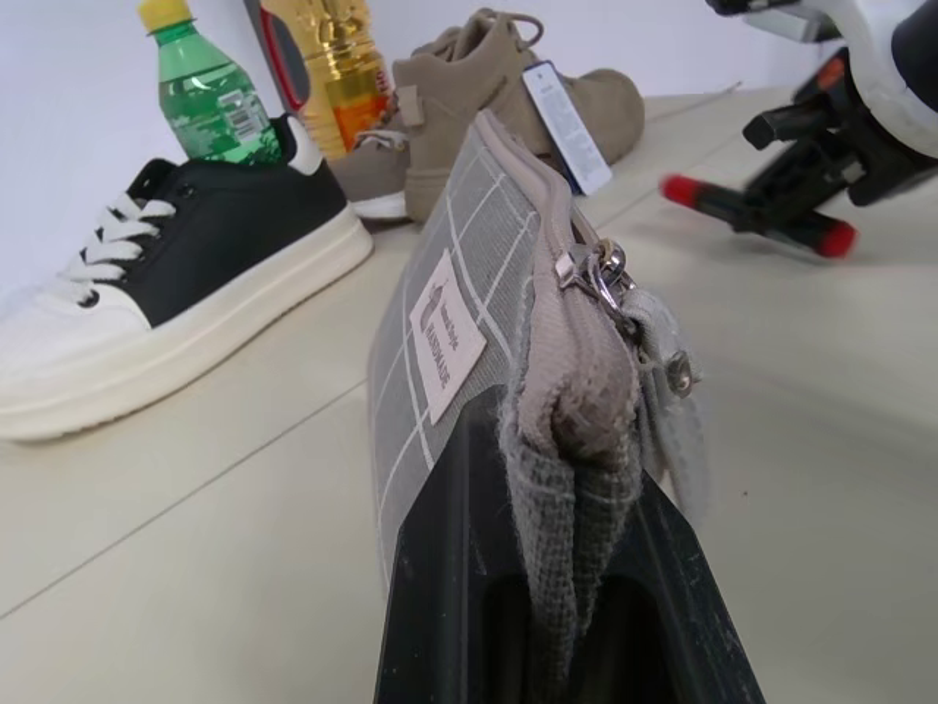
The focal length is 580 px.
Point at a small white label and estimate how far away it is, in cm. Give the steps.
Pixel: (588, 167)
Opposite edges: (532, 66), (599, 186)
Size in pixels = √((599 - 532)² + (186 - 66)²) = 137 px
Actual size ≈ 10.0 cm
Distance from the camera = focal length × actual size / size in pixels = 580 × 10.0 / 137 = 42.3 cm
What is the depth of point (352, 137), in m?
0.53
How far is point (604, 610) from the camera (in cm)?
6.1
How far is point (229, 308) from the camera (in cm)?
34.9
